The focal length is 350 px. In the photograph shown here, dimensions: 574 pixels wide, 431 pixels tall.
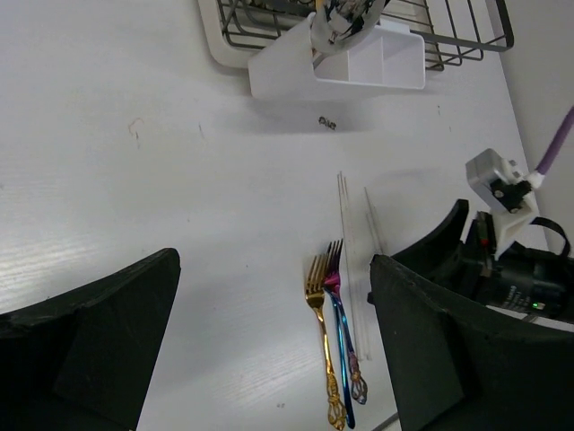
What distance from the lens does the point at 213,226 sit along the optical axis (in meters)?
0.355

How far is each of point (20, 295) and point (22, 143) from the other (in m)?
0.120

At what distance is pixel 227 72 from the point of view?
390mm

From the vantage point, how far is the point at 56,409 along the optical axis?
2.91 inches

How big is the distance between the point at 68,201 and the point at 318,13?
0.795 feet

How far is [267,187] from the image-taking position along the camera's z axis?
39.7 cm

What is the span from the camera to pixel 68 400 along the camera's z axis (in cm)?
7.6

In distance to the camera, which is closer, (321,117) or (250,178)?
(250,178)

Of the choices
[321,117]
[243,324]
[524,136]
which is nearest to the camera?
[243,324]

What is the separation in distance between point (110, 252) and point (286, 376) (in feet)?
0.714

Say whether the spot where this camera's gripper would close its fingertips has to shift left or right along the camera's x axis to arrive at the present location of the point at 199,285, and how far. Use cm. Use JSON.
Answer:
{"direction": "left", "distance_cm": 7.8}

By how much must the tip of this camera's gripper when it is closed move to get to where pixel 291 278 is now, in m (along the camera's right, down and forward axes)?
(0.010, 0.050, 0.246)

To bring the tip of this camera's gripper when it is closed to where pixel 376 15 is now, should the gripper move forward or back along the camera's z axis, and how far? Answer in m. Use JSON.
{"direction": "forward", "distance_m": 0.067}

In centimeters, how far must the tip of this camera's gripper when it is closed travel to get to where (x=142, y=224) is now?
21.1

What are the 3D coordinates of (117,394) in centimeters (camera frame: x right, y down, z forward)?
(-4.7, 4.9, 9.7)

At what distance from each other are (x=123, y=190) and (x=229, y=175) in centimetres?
10.6

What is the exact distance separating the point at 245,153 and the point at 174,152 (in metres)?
0.078

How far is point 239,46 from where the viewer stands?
13.34 inches

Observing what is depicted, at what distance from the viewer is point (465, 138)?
642 mm

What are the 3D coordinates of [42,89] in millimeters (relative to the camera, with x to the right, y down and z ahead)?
(-205, -108, 292)

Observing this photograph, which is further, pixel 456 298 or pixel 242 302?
pixel 242 302

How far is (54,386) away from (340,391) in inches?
15.44

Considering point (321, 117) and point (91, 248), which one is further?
point (321, 117)

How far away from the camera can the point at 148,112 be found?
13.25 inches

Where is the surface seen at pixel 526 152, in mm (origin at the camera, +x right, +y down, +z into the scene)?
(530, -147, 773)

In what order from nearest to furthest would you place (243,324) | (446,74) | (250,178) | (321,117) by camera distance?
(243,324) < (250,178) < (321,117) < (446,74)

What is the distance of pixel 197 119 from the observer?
1.191 ft
